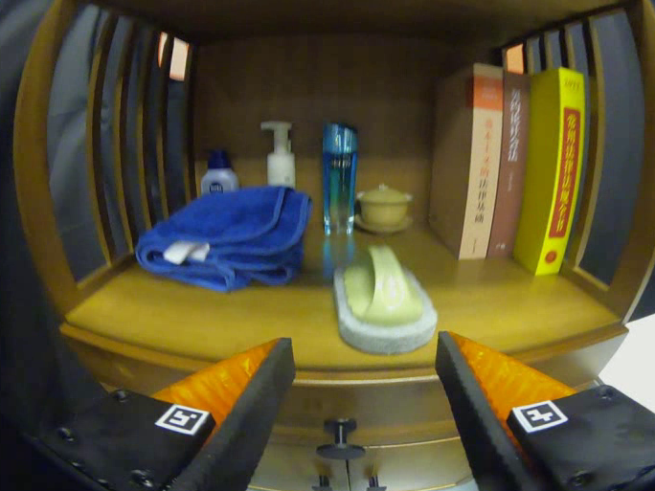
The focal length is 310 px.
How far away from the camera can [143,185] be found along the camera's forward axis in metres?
0.38

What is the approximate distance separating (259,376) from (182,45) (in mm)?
575

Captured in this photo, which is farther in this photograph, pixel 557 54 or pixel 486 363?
pixel 557 54

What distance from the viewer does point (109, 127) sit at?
28.2cm

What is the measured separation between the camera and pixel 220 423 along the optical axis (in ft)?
0.25

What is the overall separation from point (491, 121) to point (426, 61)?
0.23 meters

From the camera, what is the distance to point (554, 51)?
25.5 cm

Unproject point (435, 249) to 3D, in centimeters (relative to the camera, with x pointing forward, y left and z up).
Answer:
(41.4, -14.8, -0.8)

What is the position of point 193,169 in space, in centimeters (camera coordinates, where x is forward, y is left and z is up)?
(52.1, 24.8, 15.2)

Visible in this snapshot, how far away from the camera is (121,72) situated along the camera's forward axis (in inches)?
10.32

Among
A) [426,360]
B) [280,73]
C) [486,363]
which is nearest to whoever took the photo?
[486,363]

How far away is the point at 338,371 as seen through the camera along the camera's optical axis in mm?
210

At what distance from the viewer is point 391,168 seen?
0.51m

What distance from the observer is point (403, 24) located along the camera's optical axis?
35.5 centimetres

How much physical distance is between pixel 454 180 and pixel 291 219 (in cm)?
22.6

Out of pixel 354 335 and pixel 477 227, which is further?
pixel 477 227

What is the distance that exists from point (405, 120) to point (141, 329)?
0.50 metres

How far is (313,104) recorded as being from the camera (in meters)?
0.47

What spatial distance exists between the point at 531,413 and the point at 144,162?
0.48 m

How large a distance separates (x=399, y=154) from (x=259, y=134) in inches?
9.64

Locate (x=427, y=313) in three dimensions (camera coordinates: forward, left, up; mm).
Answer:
(233, -77, -63)

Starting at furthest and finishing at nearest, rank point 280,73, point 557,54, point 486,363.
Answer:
1. point 280,73
2. point 557,54
3. point 486,363

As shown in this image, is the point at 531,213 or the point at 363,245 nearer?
the point at 531,213
